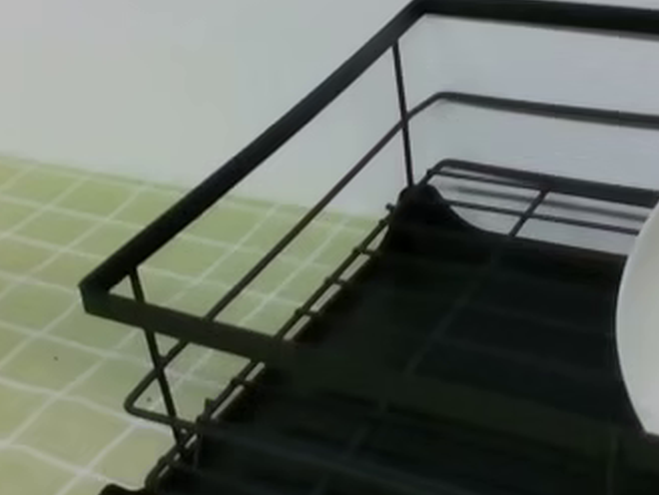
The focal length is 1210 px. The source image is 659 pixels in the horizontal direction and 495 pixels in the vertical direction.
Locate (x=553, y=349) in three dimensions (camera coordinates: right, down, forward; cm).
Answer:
(11.1, 5.1, 60.7)

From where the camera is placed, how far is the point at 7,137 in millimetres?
852

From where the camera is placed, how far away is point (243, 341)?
0.41m

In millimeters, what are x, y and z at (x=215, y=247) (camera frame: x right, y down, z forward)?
(-68, 0, 725)

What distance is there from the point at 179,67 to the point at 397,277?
0.677ft

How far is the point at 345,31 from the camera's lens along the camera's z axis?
0.71 meters

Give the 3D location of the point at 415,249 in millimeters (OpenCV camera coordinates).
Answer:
(49, 1, 698)

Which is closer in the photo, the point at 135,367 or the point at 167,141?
the point at 135,367

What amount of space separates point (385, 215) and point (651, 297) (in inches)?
11.97

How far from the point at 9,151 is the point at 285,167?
21.5 centimetres

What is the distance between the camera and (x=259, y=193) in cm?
78.6

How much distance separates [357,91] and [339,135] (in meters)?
0.03

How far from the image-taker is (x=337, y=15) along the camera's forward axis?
0.70m

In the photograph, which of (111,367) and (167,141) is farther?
(167,141)

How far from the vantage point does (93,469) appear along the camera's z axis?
0.55 m

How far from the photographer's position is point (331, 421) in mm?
566

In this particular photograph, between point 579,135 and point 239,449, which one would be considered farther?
point 579,135

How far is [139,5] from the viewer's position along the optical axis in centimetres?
75.2

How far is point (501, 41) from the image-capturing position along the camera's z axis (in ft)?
2.24

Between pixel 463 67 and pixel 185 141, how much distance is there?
196mm

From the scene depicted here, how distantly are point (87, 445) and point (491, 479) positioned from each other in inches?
7.41
